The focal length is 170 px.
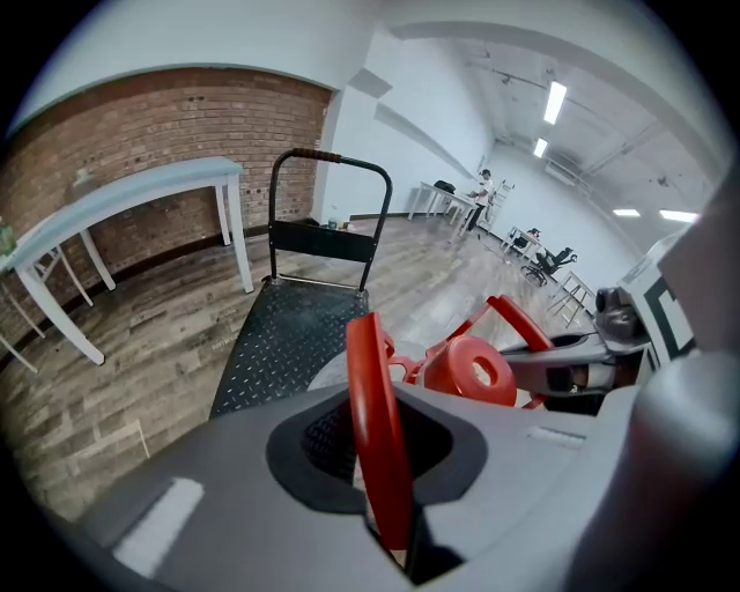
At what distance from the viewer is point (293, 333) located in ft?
2.291

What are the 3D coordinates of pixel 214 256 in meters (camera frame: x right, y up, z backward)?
(-1.231, 0.318, -1.110)

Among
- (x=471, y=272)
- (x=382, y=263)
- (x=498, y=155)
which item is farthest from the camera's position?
(x=498, y=155)

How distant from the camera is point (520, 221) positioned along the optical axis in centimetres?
419.0

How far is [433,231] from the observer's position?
2.902 metres

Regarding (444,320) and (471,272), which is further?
(471,272)

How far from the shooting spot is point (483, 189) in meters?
3.116

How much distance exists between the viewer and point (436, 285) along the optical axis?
1.607 m

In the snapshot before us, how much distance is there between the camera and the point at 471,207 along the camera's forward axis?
2305 mm

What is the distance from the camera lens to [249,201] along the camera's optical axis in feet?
3.973

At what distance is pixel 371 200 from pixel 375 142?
2.519 feet

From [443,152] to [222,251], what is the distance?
3.794m

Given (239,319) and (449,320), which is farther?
(449,320)

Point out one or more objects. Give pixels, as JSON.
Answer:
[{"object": "white table", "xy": [140, 198]}]

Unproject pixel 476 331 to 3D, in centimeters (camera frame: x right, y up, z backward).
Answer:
(88.7, -29.1, -126.8)

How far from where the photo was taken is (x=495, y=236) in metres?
4.900

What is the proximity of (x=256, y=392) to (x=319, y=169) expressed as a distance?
6.000 feet

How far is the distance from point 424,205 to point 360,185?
203.6cm
